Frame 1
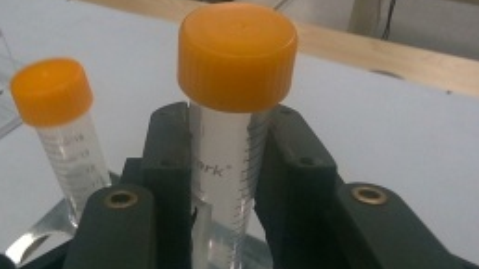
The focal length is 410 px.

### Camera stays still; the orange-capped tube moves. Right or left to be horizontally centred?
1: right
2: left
1

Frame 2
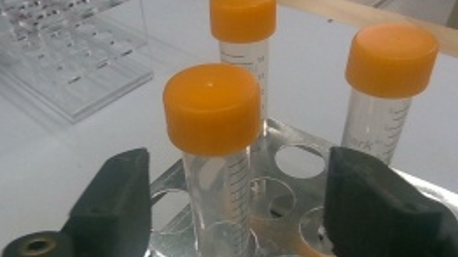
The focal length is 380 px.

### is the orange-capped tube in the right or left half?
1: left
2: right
2

